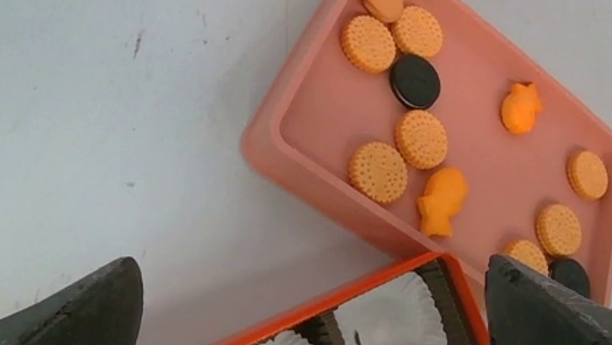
Increasing the gripper's distance from the pink tray at x=330, y=109 requires a lateral move to the left.
As the camera sees it, getting the pink tray at x=330, y=109 to the cookie at x=378, y=171 takes a move of 3.5 centimetres to the right, 4.7 centimetres down and 1.0 centimetres back.
